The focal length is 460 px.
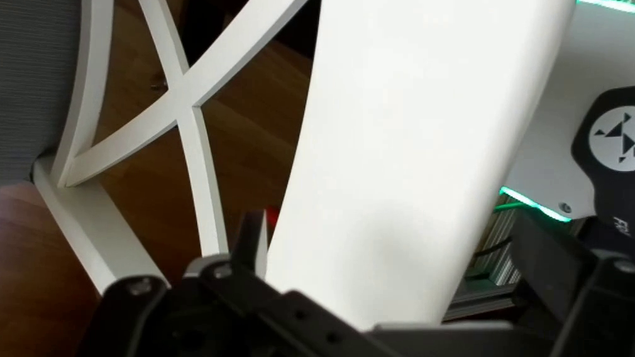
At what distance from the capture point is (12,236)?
1018 millimetres

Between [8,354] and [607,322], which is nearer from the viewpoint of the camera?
[607,322]

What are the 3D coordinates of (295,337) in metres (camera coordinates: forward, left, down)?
(0.085, 0.004, 0.029)

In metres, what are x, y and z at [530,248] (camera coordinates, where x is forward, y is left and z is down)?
(0.151, -0.068, 0.022)

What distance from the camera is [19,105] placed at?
447 mm

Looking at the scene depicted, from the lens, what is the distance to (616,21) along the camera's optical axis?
301 millimetres

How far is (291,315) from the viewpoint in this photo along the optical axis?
9.1 cm

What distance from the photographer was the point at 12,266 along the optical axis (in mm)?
1050

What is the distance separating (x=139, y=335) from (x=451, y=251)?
128mm

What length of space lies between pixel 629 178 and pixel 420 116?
0.538 feet

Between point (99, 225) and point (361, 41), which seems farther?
point (99, 225)

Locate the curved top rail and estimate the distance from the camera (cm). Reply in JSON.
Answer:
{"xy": [415, 126], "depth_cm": 18.1}

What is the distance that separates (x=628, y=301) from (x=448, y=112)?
0.090m

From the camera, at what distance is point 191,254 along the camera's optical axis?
1277 millimetres

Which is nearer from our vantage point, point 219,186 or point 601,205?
point 601,205

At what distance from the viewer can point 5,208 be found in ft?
3.228

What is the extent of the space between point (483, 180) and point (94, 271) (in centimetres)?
34.1

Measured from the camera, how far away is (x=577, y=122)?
0.285 meters
